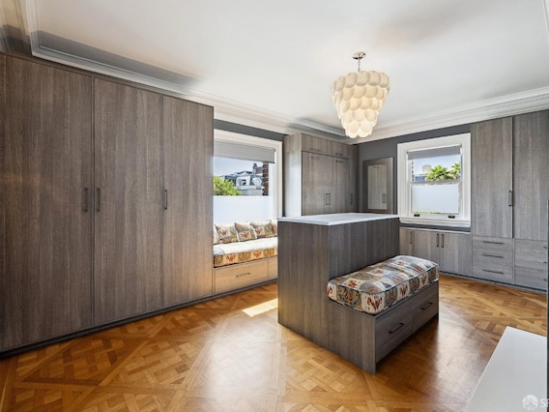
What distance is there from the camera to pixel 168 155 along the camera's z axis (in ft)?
9.86

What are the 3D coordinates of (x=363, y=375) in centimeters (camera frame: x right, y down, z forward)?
(63, 120, 191)

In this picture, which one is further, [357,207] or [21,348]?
[357,207]

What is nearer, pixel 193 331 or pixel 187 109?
pixel 193 331

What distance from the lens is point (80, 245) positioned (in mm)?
2471

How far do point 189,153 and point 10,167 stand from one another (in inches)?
59.7

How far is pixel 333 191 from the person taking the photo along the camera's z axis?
5.28 meters

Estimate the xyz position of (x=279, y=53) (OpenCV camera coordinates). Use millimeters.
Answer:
(54, -1509, 2697)

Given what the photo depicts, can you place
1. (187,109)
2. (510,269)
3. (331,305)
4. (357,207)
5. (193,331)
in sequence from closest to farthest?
(331,305) < (193,331) < (187,109) < (510,269) < (357,207)

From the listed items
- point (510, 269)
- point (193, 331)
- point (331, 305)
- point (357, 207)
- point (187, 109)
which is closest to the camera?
point (331, 305)

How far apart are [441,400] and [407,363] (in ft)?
1.29

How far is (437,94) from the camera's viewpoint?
3.72 m

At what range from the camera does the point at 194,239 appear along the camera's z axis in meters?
3.21

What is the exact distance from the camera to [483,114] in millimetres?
4117

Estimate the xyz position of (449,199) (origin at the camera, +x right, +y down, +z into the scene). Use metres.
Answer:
(3.00, -0.11, 4.60)

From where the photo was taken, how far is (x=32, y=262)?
7.39ft

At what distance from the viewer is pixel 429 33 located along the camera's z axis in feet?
7.71

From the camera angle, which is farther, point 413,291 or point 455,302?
point 455,302

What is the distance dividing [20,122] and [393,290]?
3236 millimetres

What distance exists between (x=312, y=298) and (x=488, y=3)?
264cm

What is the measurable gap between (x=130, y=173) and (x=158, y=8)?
1.47 meters

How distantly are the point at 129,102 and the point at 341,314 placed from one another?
9.20 ft

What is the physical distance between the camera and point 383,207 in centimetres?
546
